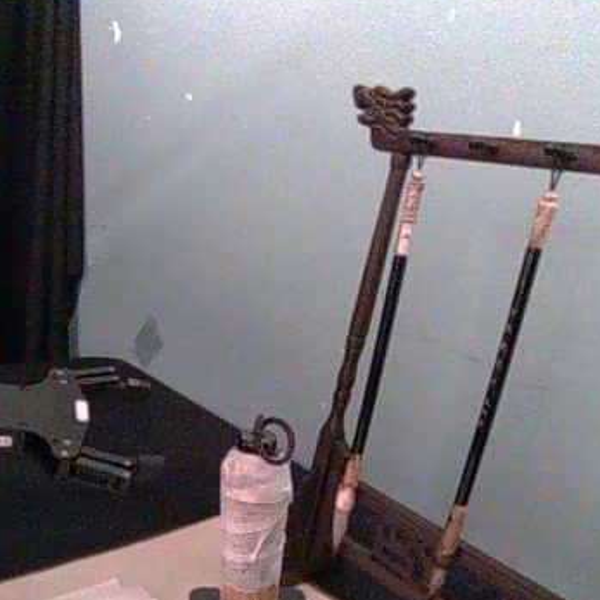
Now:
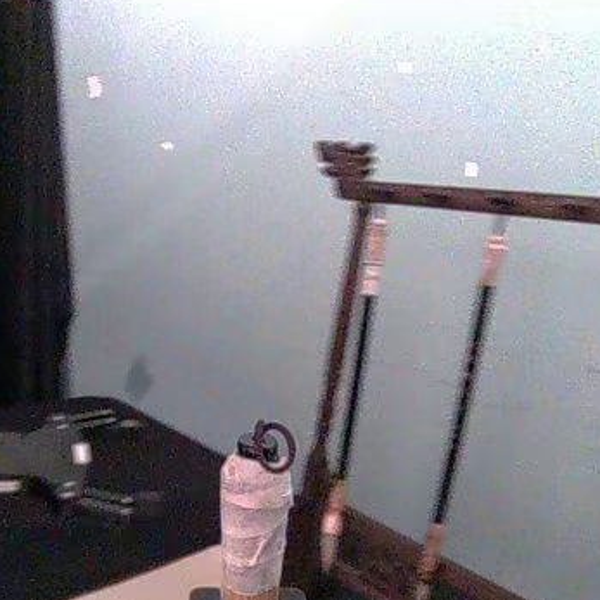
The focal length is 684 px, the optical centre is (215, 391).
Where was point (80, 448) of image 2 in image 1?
[80, 405]
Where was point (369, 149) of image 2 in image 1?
[412, 95]
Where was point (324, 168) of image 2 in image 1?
[361, 115]
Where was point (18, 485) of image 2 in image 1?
[12, 440]
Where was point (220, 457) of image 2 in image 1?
[227, 425]
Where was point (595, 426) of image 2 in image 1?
out of view
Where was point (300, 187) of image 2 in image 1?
[330, 141]
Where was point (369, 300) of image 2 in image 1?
[402, 260]
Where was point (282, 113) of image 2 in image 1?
[315, 60]
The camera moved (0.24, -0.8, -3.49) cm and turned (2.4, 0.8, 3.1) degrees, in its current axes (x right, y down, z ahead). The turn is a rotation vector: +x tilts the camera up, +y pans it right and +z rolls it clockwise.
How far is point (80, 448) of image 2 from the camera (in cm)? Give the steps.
Same point in image 1: (80, 405)
Lens distortion: small
With the camera's turn undone = (80, 405) rotated by (-2.4, -0.8, -3.1) degrees = (72, 441)
Shift in x = 72 - 80 = -8 px, too small to triangulate
Depth ~ 51.2 cm
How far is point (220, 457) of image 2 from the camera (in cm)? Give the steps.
Same point in image 1: (227, 425)
Lens distortion: small
With the camera's turn undone = (227, 425) rotated by (-2.4, -0.8, -3.1) degrees = (220, 453)
Shift in y = 453 - 457 = -4 px, too small to triangulate
Depth ~ 87.0 cm
